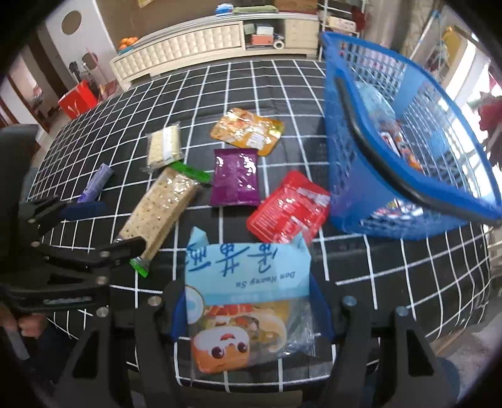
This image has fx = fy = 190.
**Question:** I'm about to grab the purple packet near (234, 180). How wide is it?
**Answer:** 0.051m

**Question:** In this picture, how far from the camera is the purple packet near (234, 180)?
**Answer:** 0.216m

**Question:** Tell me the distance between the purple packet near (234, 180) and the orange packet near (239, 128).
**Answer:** 0.087m

